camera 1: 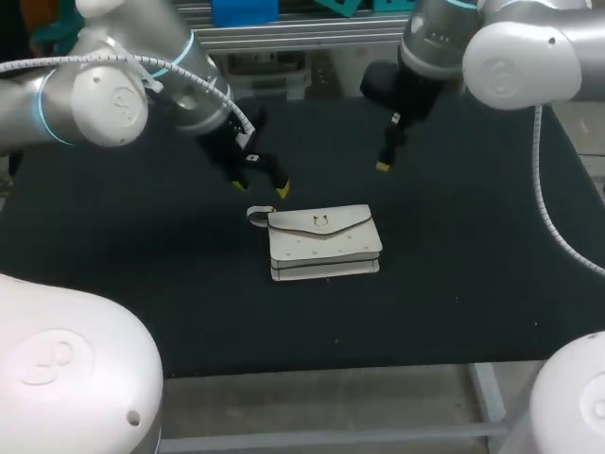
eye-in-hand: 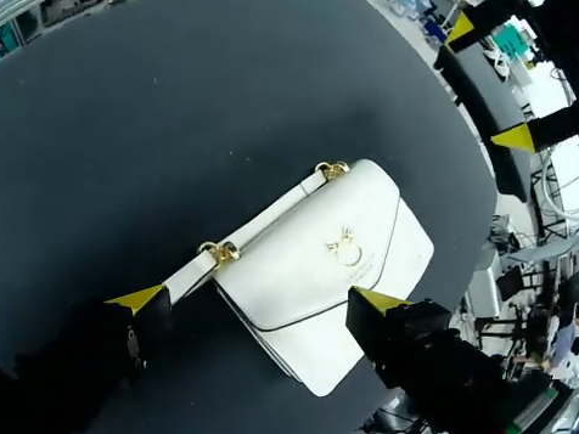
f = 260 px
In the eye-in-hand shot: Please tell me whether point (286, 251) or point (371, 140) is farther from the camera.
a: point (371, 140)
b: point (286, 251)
a
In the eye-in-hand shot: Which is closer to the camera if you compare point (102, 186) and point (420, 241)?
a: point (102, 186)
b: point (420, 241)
a
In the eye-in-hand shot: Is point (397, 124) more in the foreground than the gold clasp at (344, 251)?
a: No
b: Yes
a
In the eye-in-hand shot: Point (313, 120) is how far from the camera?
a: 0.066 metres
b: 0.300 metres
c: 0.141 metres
b
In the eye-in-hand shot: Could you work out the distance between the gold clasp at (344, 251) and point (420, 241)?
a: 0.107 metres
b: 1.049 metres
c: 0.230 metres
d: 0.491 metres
a
